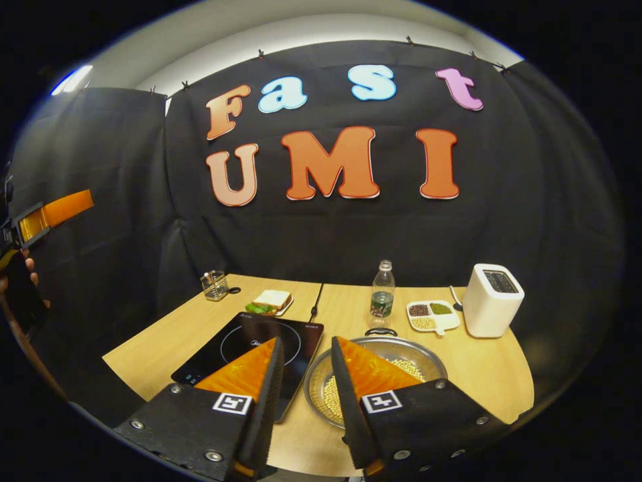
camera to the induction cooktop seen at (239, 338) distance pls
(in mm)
430mm.
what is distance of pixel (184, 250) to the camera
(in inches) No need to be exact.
36in.
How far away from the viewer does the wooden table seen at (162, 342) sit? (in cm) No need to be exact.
41cm.
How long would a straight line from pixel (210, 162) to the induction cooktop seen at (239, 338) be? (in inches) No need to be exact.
31in.
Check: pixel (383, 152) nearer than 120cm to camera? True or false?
True.
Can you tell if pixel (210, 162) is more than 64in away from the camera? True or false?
False.
